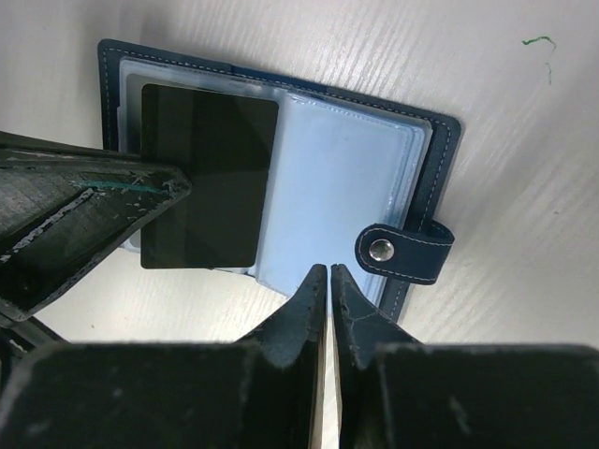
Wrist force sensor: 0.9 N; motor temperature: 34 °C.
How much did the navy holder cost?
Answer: I can't tell its price from the photo.
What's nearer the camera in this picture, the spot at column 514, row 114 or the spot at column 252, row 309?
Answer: The spot at column 514, row 114.
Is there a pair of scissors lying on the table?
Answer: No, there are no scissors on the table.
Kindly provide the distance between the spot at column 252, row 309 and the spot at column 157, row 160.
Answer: 9.9 cm.
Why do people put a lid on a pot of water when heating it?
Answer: A lid keeps the heat in, so the water boils sooner.
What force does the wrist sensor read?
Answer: 0.9 N.
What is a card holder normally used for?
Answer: Storing and carrying cards.
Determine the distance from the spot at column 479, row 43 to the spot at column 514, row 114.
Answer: 2.9 cm.
